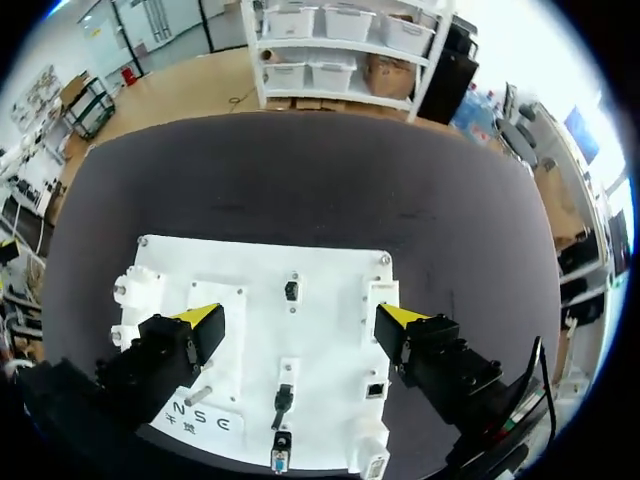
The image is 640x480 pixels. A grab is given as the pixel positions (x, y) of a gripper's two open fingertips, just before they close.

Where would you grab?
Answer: [[274, 290], [313, 292]]

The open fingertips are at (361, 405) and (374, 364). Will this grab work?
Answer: Yes

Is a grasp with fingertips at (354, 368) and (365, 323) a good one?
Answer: No

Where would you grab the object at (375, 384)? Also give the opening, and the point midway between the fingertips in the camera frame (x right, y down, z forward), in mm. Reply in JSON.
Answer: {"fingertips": [[349, 384], [394, 385]], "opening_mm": 45, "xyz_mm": [59, 140, 151]}

